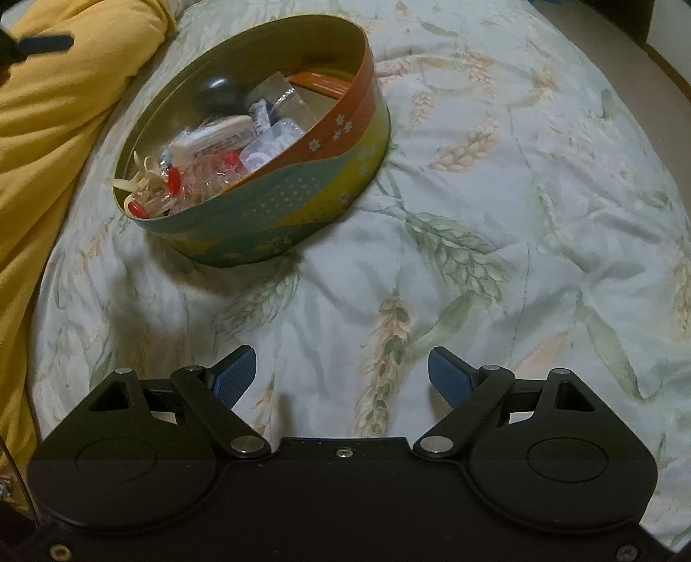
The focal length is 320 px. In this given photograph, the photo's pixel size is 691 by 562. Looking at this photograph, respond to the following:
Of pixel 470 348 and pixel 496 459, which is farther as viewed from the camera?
pixel 470 348

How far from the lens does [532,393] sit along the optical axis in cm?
8.2

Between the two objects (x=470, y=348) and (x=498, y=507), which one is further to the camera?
(x=470, y=348)

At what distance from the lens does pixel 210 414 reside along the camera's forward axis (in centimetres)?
7.0

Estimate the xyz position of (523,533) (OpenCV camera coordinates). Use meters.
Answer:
(0.028, 0.036, 0.032)

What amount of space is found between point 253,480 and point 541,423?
0.064 m

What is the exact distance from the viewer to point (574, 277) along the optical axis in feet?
0.500

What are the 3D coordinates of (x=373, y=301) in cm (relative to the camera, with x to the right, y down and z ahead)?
(1.8, 0.0, 18.3)

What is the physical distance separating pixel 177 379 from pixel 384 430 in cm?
11.6

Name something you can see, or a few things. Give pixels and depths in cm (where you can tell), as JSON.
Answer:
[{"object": "orange box", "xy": [322, 84]}, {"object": "round tin", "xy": [259, 182], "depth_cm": 15.3}, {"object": "white packet", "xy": [212, 141]}]

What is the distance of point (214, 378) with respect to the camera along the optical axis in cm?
9.8

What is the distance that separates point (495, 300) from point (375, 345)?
0.244 ft

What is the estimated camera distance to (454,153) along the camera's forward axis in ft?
0.648

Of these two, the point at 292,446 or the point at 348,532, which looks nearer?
the point at 348,532

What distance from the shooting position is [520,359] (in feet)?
0.489

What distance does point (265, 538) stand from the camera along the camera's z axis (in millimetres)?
36

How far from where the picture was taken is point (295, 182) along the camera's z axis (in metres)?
0.165
